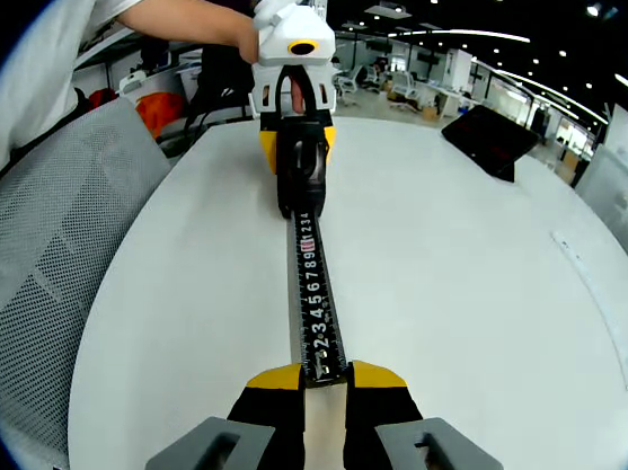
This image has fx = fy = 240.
width (the numbered blade @ (321, 347)) (cm) = 2.1
the numbered blade @ (321, 347) distance from viewpoint (cm) = 11.7
